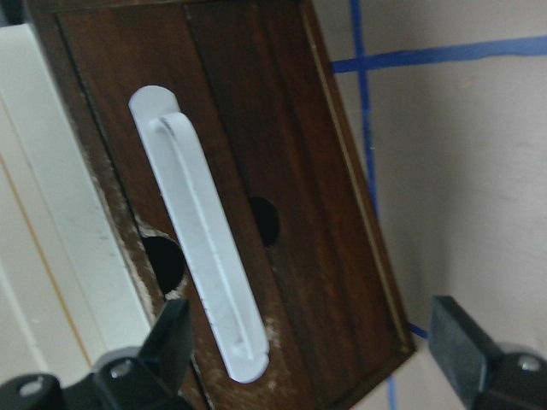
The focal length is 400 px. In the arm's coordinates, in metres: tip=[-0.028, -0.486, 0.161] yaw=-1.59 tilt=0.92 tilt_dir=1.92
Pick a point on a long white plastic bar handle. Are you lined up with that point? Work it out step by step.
Long white plastic bar handle: pixel (167, 134)
Spot straight below the gripper: (511, 181)
Offset right in the picture ≈ -0.137 m
Offset up in the picture ≈ 0.032 m
Picture right, in the arm's axes = (cos(yaw), sin(yaw)) = (cos(-1.59), sin(-1.59)) = (-0.019, -1.000)
Picture up, in the arm's axes = (-sin(yaw), cos(yaw)) = (1.000, -0.019)
Move = offset right · picture right + offset up · picture up = -0.137 · (-0.019, -1.000) + 0.032 · (1.000, -0.019) = (0.035, 0.136) m
Goal = tip + move = (-0.028, -0.486) + (0.035, 0.136) = (0.007, -0.350) m
Length of the move = √(0.035² + 0.136²) = 0.140 m
Lined up (within 0.02 m)? 0.140 ≥ 0.02, so no
